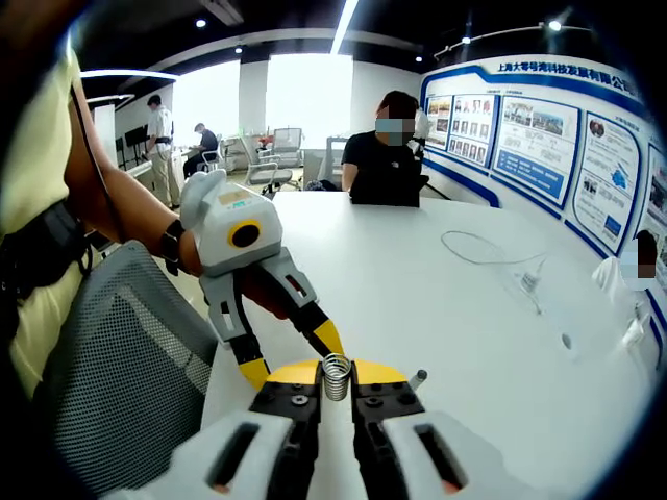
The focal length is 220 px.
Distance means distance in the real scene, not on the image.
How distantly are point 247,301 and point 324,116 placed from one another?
4.414 meters

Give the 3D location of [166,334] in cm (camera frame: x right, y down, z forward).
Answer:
(-18.9, 8.5, 17.8)

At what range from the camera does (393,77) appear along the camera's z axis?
128.52 inches

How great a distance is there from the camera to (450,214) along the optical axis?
66.2 centimetres

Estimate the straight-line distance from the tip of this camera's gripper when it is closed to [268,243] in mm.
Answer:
114

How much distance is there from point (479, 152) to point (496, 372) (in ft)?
10.280

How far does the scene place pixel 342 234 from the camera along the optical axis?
48.7 cm

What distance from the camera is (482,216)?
692 millimetres

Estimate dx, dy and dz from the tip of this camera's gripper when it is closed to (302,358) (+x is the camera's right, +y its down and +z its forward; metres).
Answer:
(-0.044, 0.056, 0.110)

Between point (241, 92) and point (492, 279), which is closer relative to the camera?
point (492, 279)

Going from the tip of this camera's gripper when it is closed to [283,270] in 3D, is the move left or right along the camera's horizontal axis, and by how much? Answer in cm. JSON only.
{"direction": "left", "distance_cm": 5.3}

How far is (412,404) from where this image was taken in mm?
61

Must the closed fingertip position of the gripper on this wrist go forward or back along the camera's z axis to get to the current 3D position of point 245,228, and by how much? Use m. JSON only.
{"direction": "forward", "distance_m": 0.027}

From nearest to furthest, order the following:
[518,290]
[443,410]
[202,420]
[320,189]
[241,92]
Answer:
[202,420], [443,410], [518,290], [320,189], [241,92]

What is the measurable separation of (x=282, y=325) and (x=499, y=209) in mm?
1049

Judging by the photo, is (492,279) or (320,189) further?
(320,189)

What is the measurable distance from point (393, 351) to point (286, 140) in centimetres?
348.2

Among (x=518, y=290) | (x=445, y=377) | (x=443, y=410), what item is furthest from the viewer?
(x=518, y=290)

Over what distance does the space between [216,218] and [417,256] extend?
0.387 meters

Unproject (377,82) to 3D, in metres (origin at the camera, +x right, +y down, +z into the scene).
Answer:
(0.817, -3.520, 3.333)

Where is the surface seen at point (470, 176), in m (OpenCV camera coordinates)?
(1.917, -1.170, 2.589)

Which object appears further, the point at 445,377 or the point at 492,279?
the point at 492,279

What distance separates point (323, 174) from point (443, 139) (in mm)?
2702

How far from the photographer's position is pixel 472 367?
22.1cm

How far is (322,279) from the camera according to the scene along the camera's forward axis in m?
0.357

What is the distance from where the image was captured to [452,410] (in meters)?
0.175

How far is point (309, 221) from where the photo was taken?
53.6cm
